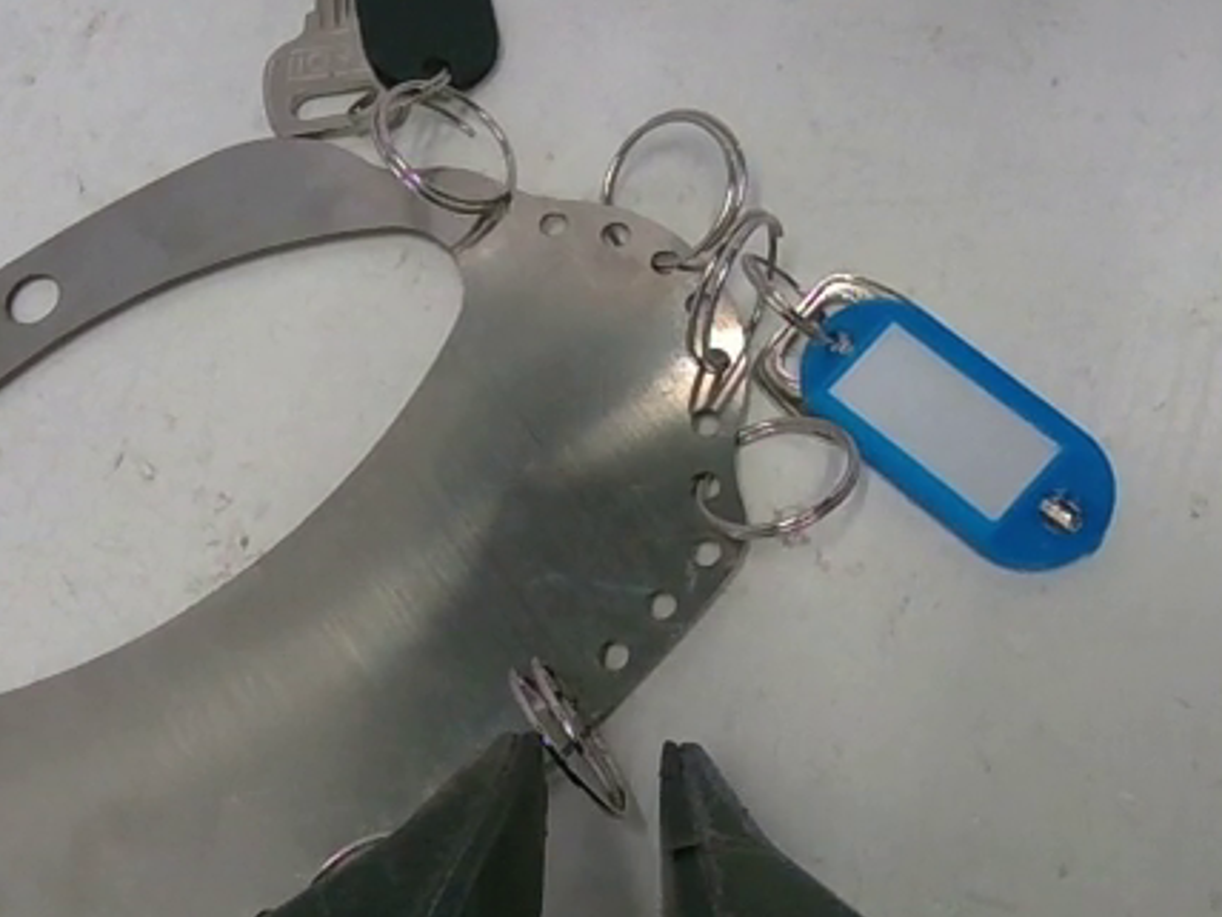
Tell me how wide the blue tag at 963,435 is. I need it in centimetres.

2.3 cm

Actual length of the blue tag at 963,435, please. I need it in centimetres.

4.4 cm

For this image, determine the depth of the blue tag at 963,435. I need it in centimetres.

17.1 cm

